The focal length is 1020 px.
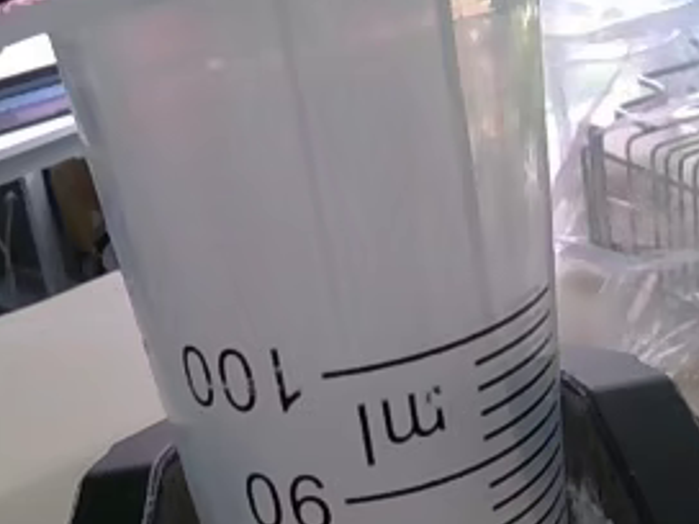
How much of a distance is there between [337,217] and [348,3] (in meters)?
0.013

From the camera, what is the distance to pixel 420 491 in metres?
0.072

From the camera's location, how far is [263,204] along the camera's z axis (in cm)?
6.8

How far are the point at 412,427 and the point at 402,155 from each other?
0.019m

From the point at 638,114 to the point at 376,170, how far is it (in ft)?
1.404

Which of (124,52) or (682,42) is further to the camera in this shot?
(682,42)

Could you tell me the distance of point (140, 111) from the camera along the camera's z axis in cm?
6.9

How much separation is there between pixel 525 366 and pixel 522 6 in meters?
0.025

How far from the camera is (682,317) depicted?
0.412 metres

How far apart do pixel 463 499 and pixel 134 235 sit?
1.21 inches

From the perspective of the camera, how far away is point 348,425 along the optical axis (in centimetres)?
7.1

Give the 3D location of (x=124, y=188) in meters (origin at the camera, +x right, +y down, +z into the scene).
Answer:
(-0.016, -0.005, 0.073)

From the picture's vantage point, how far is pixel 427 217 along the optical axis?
6.9 centimetres

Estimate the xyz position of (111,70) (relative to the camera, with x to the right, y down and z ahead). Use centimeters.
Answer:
(-1.6, -1.3, 6.9)

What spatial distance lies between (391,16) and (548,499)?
3.9cm

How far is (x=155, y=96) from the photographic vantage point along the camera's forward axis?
68 millimetres

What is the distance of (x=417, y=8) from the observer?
0.067 m

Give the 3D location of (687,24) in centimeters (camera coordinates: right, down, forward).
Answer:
(15.4, -10.8, 48.9)

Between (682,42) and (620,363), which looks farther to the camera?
(682,42)

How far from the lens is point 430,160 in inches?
2.71
